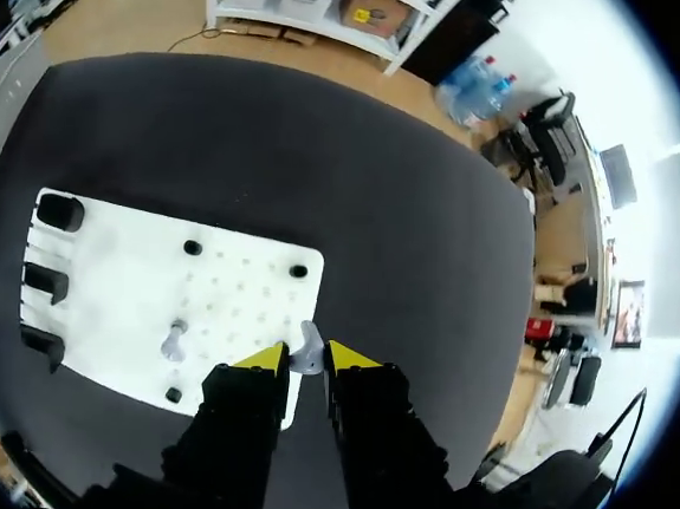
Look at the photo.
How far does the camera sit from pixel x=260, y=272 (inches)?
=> about 7.0 in
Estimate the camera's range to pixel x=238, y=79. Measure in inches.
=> about 7.4 in
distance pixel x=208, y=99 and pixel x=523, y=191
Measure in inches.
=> about 18.6 in
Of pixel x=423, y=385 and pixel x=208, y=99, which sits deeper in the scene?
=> pixel x=423, y=385
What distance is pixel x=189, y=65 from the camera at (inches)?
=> about 6.7 in
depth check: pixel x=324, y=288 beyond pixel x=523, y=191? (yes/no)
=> no
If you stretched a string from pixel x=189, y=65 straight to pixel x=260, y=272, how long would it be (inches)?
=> about 9.2 in
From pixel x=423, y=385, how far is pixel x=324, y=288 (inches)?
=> about 6.1 in
